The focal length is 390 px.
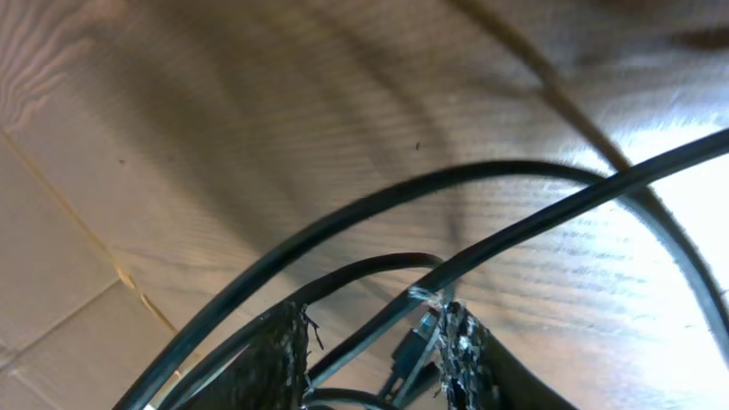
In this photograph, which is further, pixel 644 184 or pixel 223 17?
pixel 223 17

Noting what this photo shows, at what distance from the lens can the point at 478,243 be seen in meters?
0.14

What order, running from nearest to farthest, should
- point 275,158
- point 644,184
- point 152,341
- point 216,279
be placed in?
point 644,184 < point 275,158 < point 216,279 < point 152,341

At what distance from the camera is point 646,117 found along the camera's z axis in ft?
0.30

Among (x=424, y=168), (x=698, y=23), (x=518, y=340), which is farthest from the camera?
(x=518, y=340)

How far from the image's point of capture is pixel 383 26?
11.5 cm

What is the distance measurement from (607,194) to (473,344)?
0.197ft

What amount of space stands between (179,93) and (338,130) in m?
0.11

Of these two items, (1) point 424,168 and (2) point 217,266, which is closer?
(1) point 424,168

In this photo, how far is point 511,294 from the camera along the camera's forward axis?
0.15 m

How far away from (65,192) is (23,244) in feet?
0.35

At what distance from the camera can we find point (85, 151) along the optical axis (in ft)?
1.20

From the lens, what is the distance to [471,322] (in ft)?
0.29

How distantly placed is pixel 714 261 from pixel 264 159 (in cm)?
17.6

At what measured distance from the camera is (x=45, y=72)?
30.1 centimetres

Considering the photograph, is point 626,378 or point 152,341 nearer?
point 626,378

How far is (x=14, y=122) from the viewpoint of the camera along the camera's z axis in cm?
46.5

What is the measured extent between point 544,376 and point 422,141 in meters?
0.12

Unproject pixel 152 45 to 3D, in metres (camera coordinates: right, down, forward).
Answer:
(-0.108, -0.081, 0.193)

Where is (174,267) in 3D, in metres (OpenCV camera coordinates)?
(-0.212, 0.070, 0.430)

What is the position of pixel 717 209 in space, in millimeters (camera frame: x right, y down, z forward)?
(87, 1, 94)

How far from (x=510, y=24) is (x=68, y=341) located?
74.6 cm

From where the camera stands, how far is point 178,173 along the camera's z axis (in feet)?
0.88
